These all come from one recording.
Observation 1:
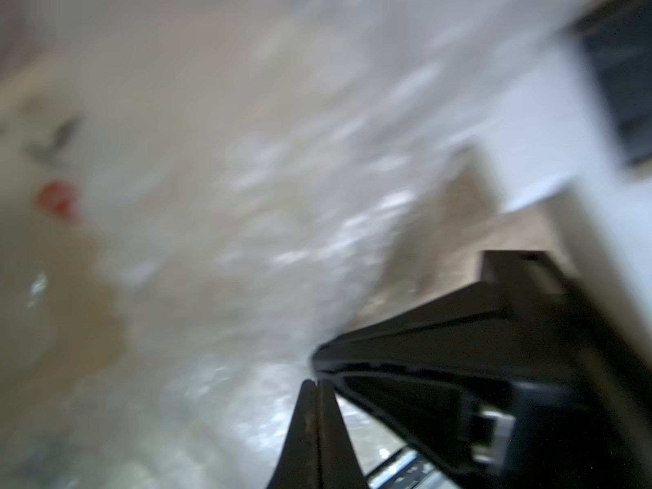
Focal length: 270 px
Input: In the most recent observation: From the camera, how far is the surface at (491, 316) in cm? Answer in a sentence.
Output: The estimated depth of the surface at (491, 316) from the camera is 9.6 cm.
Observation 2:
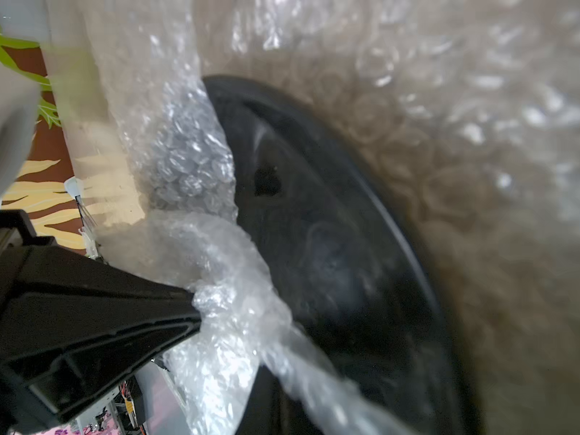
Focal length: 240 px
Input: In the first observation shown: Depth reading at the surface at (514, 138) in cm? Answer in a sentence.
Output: Relative to the camera, the surface at (514, 138) sits at a depth of 6.3 cm.
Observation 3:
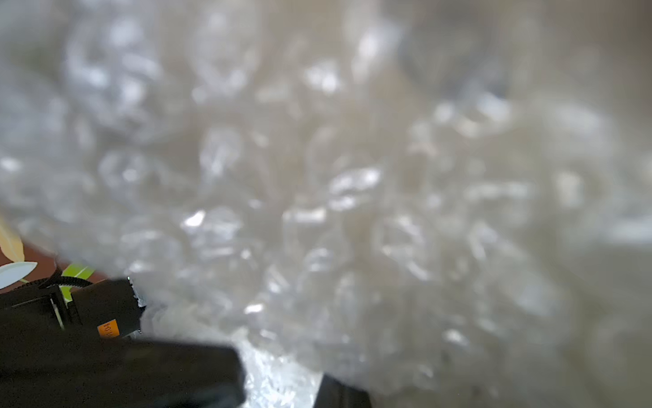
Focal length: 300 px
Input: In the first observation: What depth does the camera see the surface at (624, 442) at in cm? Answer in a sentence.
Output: In camera coordinates, the surface at (624, 442) has a depth of 6.4 cm.
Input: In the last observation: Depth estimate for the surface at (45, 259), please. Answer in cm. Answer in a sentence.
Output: The depth of the surface at (45, 259) is 54.2 cm.
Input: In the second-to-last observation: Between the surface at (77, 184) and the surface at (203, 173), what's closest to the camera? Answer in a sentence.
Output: Of the two, the surface at (77, 184) and the surface at (203, 173), the one nearest the camera is the surface at (203, 173).
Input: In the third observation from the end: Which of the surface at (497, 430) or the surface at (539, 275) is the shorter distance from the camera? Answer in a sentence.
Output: Between the surface at (497, 430) and the surface at (539, 275), the one that comes first in depth is the surface at (497, 430).
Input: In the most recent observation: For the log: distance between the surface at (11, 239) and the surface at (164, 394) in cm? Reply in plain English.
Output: Straight-line distance, the surface at (11, 239) to the surface at (164, 394): 64.4 cm.
